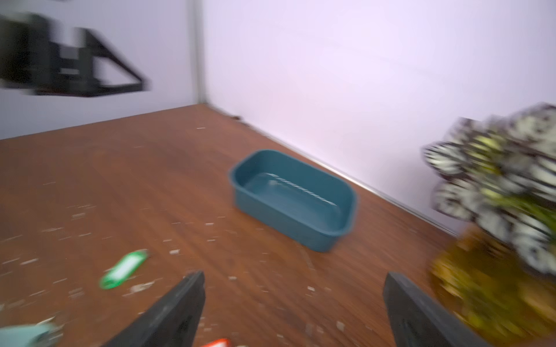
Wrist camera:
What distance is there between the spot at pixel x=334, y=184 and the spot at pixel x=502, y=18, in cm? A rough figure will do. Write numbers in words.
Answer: Thirty-nine centimetres
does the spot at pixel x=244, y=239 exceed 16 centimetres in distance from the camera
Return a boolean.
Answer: True
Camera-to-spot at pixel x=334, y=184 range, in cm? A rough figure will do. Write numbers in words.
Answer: Forty-five centimetres
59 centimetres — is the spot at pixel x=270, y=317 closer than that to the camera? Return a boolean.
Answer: True
